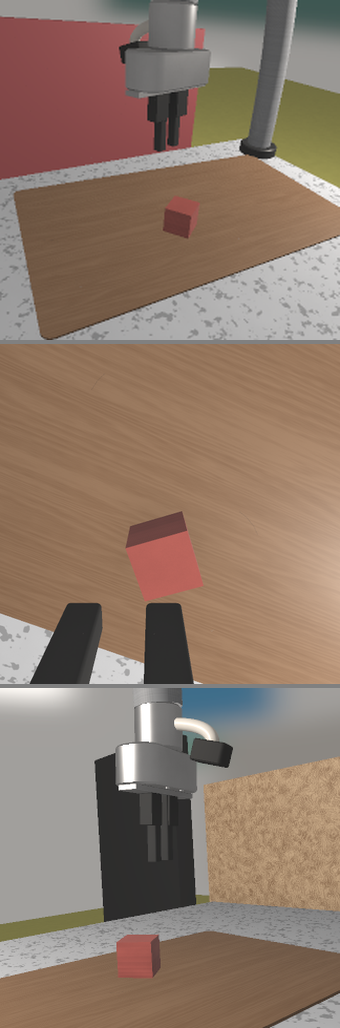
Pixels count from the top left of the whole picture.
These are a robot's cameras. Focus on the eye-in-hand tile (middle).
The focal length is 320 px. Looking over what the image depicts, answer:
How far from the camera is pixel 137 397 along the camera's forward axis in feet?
0.718

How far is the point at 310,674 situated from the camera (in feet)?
0.979

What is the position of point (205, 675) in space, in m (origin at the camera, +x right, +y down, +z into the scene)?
(0.031, 0.146, 0.295)

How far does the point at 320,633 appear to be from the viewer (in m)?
0.285

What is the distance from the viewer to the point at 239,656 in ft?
0.949

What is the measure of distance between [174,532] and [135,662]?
151 mm

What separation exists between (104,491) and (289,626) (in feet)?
0.629

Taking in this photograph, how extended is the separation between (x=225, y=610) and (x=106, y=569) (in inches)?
4.13

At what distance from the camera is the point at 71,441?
226mm

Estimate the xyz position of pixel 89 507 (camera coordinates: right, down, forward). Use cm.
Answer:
(-6.1, -0.5, 24.1)

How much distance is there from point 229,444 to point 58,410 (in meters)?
0.121

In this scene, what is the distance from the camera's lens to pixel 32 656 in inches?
11.20

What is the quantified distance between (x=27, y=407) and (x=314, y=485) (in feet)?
0.692

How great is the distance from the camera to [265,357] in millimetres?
215

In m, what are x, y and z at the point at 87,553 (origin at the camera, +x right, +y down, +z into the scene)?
(-0.065, 0.031, 0.253)

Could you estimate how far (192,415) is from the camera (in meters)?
0.224

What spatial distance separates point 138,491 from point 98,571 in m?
0.074

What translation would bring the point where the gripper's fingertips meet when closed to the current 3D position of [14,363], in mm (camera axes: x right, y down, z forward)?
(-86, -137, 91)

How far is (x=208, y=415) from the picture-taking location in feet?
0.738

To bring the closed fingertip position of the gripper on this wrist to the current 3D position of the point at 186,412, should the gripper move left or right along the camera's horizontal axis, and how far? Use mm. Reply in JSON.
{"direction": "right", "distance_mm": 28}
